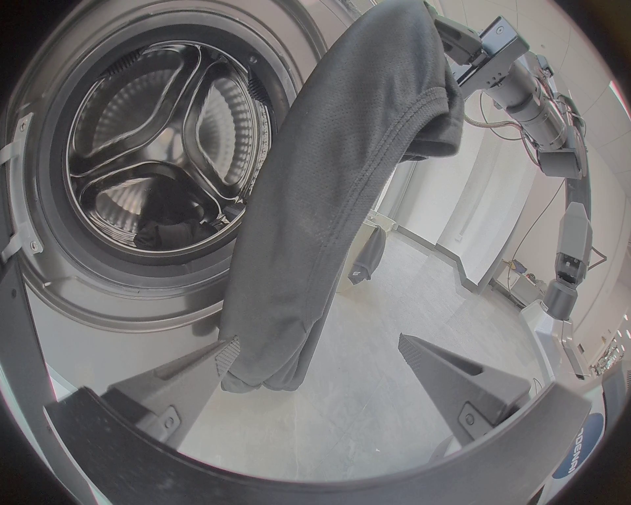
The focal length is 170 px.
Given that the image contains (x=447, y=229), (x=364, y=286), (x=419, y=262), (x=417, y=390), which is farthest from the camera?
(x=447, y=229)

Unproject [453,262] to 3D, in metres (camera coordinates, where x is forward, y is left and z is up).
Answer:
(1.902, -1.849, -0.140)

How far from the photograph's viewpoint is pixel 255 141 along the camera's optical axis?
16.68 inches

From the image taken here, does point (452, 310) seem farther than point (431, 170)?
No

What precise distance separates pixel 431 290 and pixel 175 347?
4.474ft

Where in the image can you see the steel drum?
(164, 152)

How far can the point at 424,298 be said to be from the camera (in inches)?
36.87

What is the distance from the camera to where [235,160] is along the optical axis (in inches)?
17.07

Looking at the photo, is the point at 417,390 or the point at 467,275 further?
the point at 467,275

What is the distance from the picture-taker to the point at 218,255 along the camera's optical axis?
0.821 feet

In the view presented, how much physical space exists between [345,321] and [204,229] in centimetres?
56.1

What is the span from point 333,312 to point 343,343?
0.140m

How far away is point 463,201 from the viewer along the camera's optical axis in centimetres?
173.9

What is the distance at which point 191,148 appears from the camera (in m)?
0.308

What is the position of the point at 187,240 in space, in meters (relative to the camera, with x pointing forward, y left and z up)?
(0.289, 0.254, 0.024)

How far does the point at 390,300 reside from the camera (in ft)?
2.704

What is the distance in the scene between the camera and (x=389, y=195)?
1929 millimetres

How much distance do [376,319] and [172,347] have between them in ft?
2.281
